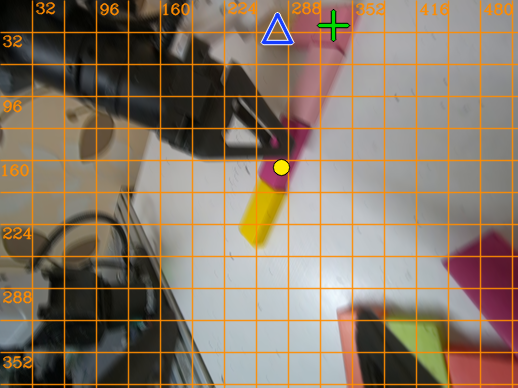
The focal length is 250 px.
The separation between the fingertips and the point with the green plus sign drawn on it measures 211 millimeters.
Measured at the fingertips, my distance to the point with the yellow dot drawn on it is 145 millimeters.
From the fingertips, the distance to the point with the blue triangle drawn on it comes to 254 millimeters.
